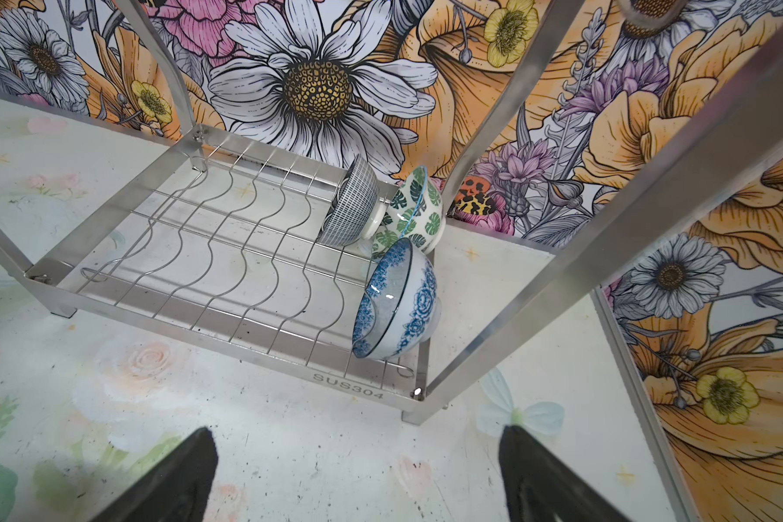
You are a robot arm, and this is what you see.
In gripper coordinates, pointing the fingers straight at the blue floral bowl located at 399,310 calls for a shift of 35 millimeters to the right and 40 millimeters down.
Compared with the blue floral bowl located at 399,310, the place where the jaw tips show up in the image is lower.
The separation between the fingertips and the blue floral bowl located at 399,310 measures 144 millimeters.
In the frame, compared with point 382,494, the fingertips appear higher.
